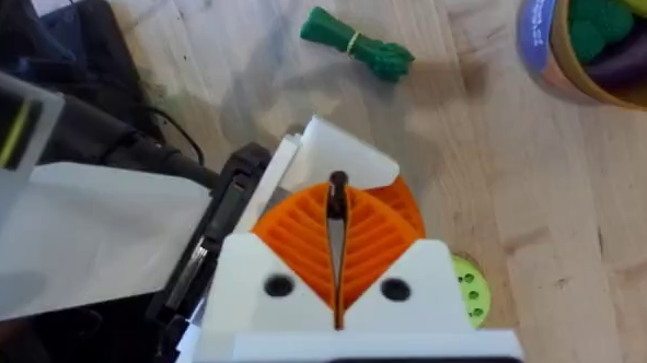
(1) 22 cm: is the bucket at (599, 55) farther than that from the camera?
Solution: yes
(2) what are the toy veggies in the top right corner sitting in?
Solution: they're in a round container with a blue and purple outside.
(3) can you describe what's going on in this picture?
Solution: a gripper with orange ribbed fingers and white parts is held over a light wooden table. there's a bundle of green toy vegetables on the table, a round container with more toy food at the top right, and a bright green round thing with holes partly hidden behind the gripper. some dark equipment and a cable are on the left.
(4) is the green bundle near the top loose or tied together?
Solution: it's tied together with a light-coloured band.
